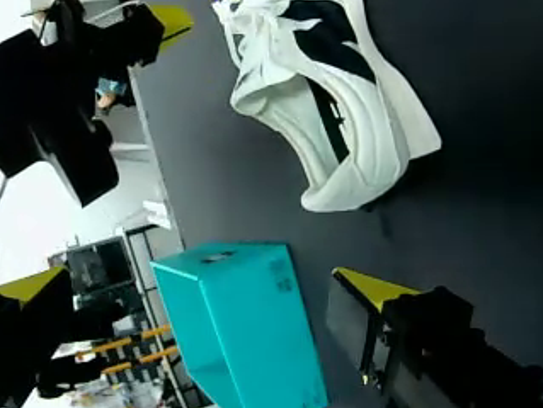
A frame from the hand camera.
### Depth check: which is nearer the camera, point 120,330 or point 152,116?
Point 152,116.

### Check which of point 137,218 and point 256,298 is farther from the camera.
Point 137,218.

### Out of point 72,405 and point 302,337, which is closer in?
Point 302,337.

